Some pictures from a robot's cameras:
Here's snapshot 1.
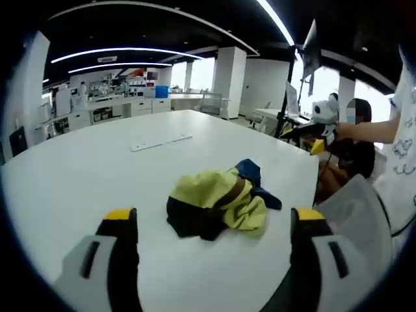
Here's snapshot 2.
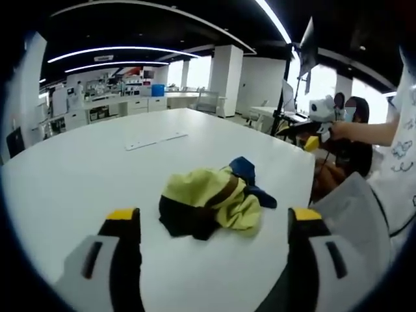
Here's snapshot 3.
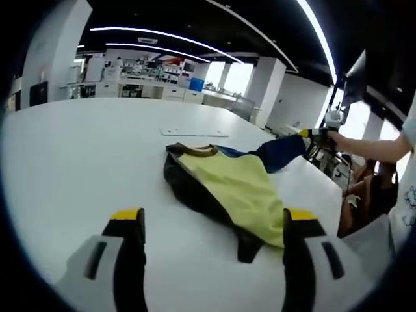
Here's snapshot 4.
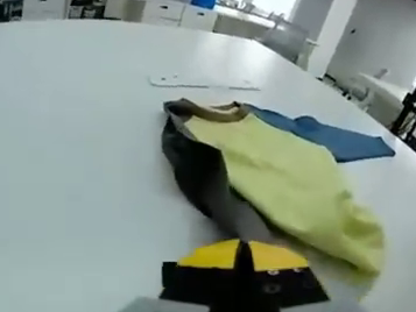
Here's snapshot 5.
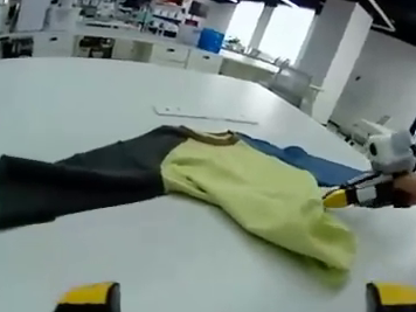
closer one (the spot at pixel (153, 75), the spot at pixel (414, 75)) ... The spot at pixel (153, 75).
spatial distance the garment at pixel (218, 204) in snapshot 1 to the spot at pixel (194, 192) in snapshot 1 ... 54 mm.
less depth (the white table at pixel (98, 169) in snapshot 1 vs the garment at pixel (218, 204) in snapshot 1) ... The garment.
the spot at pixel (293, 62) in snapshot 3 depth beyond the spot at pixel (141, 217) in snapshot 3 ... 3130 mm.
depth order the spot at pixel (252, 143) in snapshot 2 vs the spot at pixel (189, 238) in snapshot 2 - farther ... The spot at pixel (252, 143) in snapshot 2.
